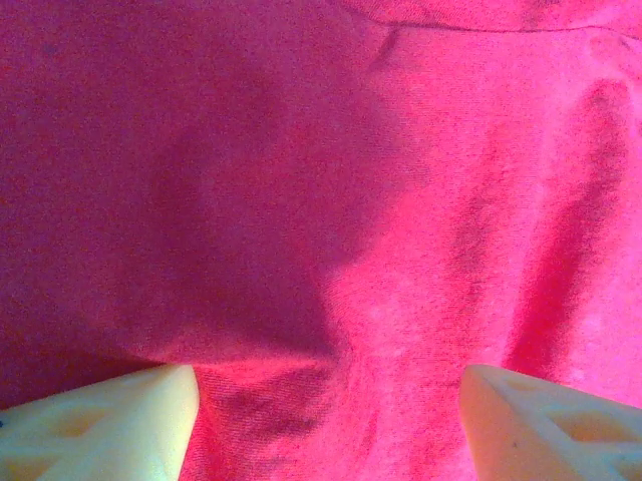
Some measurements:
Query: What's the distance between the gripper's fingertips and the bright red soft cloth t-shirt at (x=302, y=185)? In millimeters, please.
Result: 48 mm
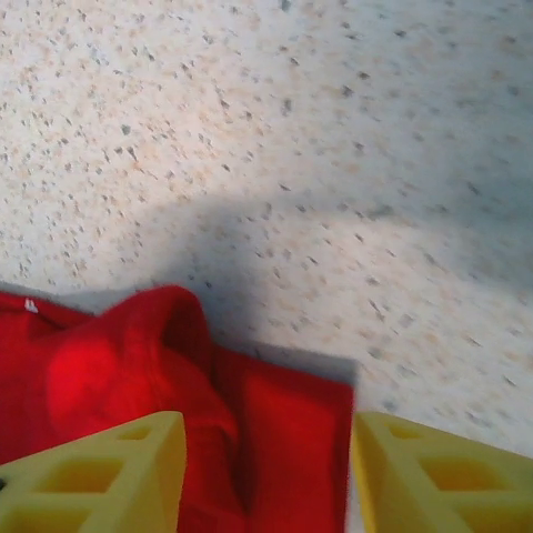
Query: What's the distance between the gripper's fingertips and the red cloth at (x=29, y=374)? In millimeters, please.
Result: 147 mm
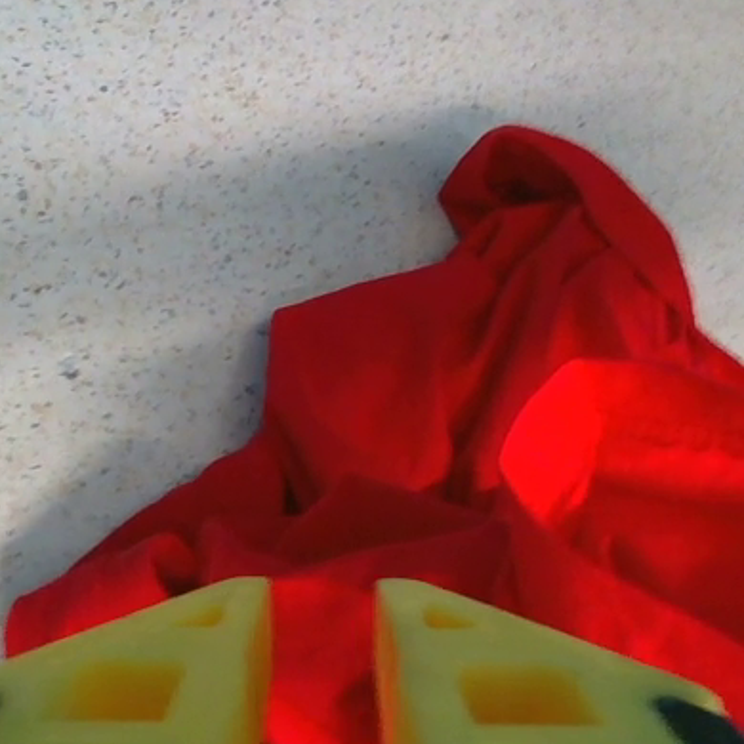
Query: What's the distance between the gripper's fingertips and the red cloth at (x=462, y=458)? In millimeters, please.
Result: 216 mm
